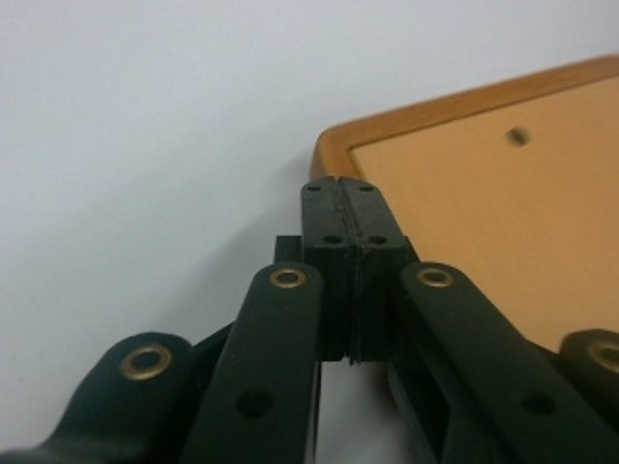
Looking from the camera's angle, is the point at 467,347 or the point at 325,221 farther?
the point at 325,221

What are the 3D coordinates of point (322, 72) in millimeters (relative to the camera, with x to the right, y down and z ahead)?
(5, -68, 178)

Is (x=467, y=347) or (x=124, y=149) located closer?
(x=467, y=347)

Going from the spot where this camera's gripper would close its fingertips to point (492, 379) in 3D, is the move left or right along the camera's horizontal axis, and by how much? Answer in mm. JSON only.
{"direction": "right", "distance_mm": 19}

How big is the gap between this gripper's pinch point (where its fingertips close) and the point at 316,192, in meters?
0.010

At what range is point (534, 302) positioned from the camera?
120mm

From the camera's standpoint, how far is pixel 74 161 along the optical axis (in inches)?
5.74

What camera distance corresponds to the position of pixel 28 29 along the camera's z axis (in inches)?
6.64

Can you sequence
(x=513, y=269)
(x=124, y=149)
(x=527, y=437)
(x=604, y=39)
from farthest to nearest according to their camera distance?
(x=604, y=39)
(x=124, y=149)
(x=513, y=269)
(x=527, y=437)

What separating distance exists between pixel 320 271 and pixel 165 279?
68 millimetres

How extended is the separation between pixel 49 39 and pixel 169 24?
47 millimetres

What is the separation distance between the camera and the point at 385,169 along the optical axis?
0.139m

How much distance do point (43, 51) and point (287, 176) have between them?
0.109 meters

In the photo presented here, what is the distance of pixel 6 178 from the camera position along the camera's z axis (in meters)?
0.142

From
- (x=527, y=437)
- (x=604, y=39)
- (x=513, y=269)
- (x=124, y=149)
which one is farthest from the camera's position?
(x=604, y=39)

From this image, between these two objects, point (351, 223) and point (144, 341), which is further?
point (351, 223)

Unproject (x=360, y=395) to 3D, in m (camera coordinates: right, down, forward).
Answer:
(0.015, 0.049, 0.126)

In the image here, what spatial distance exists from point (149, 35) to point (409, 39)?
114mm

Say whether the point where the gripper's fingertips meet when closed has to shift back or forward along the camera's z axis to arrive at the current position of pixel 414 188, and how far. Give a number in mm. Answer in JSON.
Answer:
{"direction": "forward", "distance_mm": 26}

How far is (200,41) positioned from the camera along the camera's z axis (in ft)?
0.571

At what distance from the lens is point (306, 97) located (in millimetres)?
172

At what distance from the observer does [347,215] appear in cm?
10.1

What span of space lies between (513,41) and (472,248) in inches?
5.21

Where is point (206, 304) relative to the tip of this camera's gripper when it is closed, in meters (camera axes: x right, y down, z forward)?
(-0.038, 0.028, 0.026)

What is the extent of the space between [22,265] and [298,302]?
0.107 m

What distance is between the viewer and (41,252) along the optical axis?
133 millimetres

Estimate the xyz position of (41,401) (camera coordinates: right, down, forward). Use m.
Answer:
(-0.076, 0.048, 0.118)
